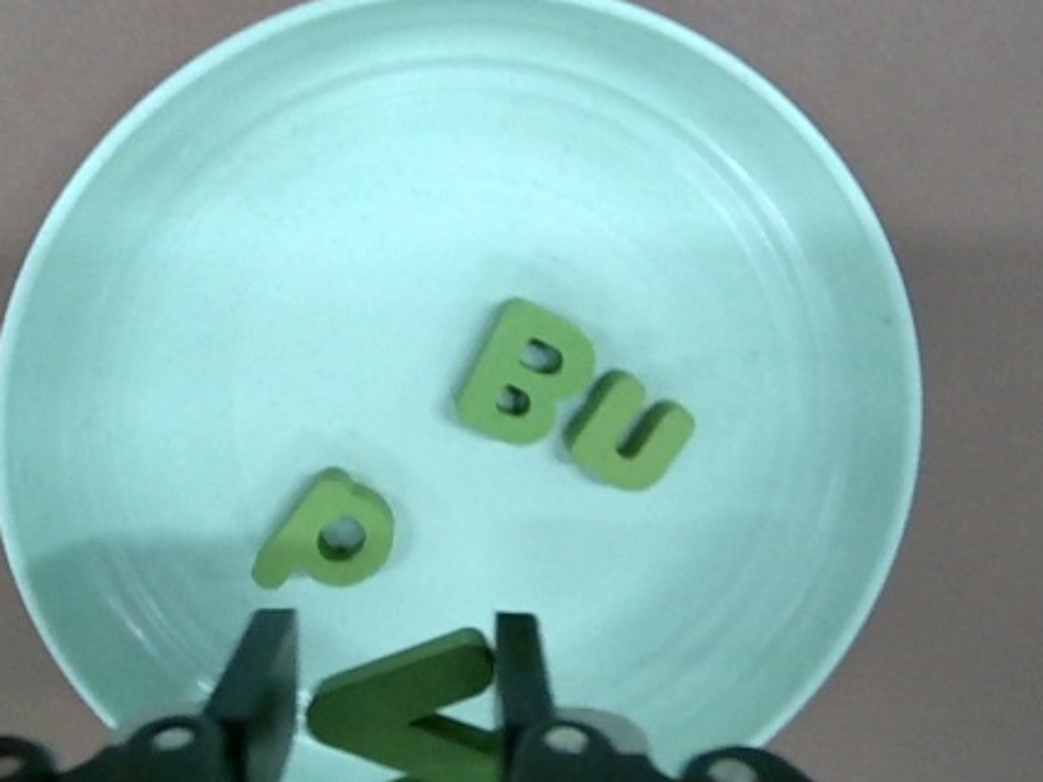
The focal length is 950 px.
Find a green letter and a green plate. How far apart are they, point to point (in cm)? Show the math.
Green letter: pixel (538, 360), depth ≈ 21.6 cm
Green plate: pixel (267, 277), depth ≈ 20.8 cm
Gap in the image plane ≈ 6.3 cm
Depth gap = 21.6 - 20.8 = 0.8 cm
Total distance = √(gap in the image plane² + depth gap²) = √(6.3² + 0.8²) = 6.4 cm
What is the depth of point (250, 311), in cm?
21.0
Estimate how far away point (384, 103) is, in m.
0.201
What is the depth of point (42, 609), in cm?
19.9
